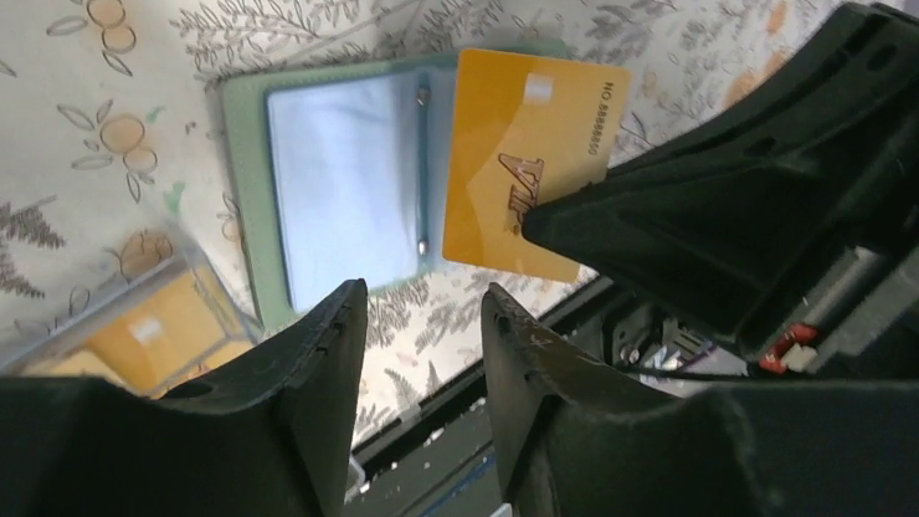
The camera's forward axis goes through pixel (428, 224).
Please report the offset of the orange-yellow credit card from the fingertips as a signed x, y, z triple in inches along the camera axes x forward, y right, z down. (1.0, 1.5, -2.2)
